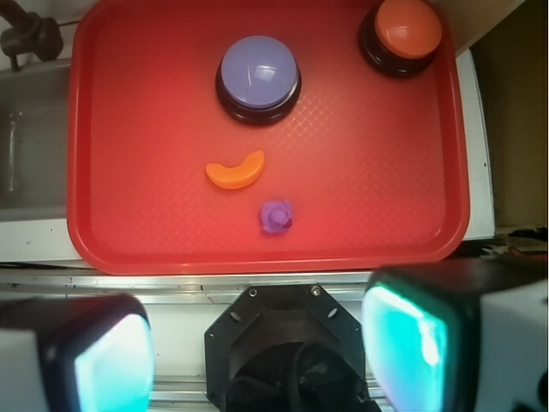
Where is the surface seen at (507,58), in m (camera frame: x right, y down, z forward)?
(0.267, -0.164, 0.272)

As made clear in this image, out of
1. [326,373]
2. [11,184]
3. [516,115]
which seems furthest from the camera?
[11,184]

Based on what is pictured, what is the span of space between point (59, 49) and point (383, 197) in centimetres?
39.9

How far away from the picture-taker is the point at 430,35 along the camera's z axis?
0.888ft

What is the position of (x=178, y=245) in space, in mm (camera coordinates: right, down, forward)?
(-84, 36, 289)

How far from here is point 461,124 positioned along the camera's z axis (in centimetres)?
28.6

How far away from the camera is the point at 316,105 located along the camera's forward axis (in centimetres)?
29.4

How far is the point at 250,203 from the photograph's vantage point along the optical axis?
290 millimetres

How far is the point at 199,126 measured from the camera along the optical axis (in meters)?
0.292

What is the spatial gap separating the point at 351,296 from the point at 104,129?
30.9 cm

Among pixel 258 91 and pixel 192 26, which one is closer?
pixel 258 91

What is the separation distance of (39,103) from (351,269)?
1.323 feet

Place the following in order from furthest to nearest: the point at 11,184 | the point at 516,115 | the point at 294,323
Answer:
1. the point at 11,184
2. the point at 516,115
3. the point at 294,323

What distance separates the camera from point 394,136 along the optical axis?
0.295 metres

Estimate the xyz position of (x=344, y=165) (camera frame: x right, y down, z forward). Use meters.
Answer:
(0.087, -0.047, 0.293)

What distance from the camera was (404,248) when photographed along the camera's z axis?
0.288m

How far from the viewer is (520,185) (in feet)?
0.920

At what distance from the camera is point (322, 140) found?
293 mm

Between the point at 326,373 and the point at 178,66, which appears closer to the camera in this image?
the point at 326,373

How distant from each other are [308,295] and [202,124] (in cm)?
20.2

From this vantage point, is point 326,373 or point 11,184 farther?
point 11,184

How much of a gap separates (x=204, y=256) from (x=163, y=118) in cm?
14.9

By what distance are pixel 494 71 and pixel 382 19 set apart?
14.6cm
